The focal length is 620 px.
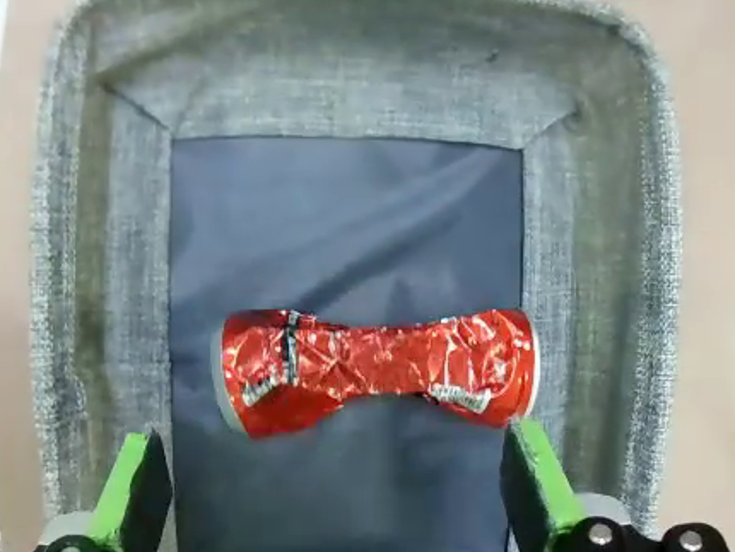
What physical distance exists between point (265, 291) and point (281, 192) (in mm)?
44

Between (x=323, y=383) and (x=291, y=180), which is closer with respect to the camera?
(x=323, y=383)

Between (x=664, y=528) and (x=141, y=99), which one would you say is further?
(x=664, y=528)

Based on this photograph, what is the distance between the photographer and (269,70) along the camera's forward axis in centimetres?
25.8

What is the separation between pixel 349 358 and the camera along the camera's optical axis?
9.09 inches

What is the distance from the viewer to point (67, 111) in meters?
0.190

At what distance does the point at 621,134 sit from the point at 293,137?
0.140 meters

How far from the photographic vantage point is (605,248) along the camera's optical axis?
0.252 m

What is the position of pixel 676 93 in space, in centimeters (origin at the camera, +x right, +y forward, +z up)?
(17.4, 31.0, 10.2)

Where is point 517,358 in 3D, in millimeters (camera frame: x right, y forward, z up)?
(59, 239, -32)

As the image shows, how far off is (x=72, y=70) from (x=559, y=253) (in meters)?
0.220

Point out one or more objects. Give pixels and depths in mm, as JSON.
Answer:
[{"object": "basket", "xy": [359, 28], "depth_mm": 241}, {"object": "red can", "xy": [376, 366], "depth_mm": 232}]

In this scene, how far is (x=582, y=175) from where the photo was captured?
0.891ft

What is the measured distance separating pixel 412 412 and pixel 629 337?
0.103m

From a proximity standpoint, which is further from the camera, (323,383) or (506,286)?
(506,286)

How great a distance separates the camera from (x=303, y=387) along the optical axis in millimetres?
227

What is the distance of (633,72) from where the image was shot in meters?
0.217

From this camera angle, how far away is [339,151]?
0.272 metres
